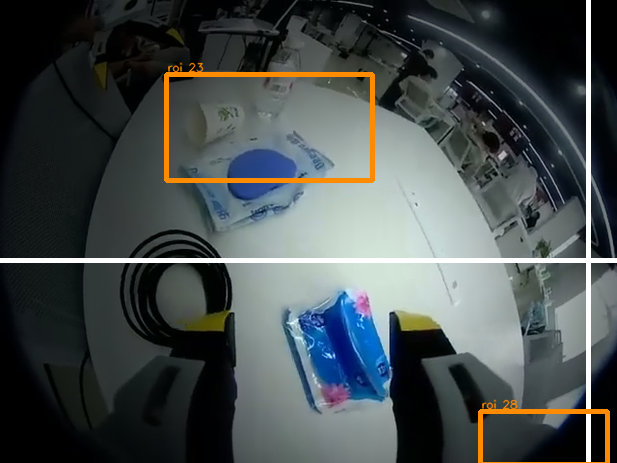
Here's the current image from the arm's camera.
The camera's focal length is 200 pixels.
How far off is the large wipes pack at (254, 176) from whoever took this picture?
0.265 m
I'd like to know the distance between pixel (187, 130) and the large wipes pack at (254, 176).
0.149 m
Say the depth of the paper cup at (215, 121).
0.236 m
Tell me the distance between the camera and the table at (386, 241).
0.319 m
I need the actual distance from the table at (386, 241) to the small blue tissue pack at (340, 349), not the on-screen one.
0.193 m
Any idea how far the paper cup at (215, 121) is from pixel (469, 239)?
0.692 m
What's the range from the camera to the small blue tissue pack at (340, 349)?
0.186 m
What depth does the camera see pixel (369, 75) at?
3.650 m
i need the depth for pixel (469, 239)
0.482 m
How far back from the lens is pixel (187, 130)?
0.255 m
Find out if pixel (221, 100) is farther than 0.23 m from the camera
yep
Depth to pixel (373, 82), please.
3.567 m
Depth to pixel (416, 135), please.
0.748 m
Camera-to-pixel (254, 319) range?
0.187 m
